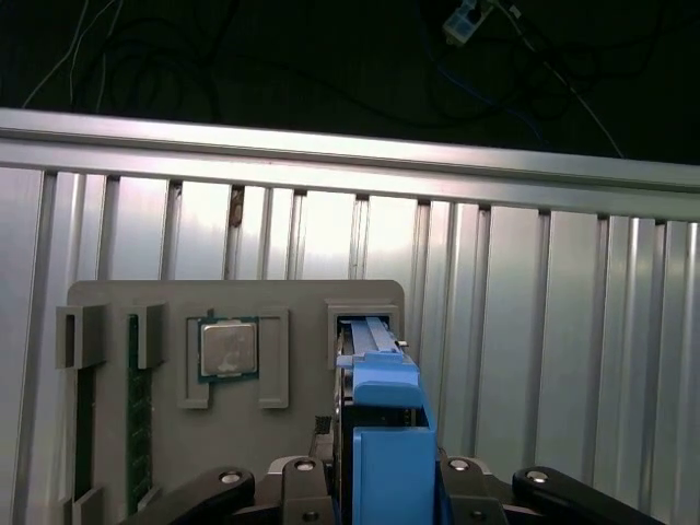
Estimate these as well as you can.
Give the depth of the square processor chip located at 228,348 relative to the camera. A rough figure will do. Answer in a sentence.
It's roughly 256 mm from the lens.
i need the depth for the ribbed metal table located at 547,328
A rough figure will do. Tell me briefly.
Estimated at 280 mm.
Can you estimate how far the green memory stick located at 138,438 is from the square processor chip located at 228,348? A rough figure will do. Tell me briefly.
Around 73 mm.
